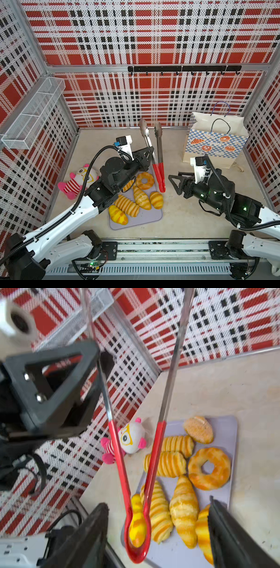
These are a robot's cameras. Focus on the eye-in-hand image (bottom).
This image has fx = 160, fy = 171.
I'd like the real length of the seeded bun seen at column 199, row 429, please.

Around 8.9 centimetres

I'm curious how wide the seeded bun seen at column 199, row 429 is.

Around 6.1 centimetres

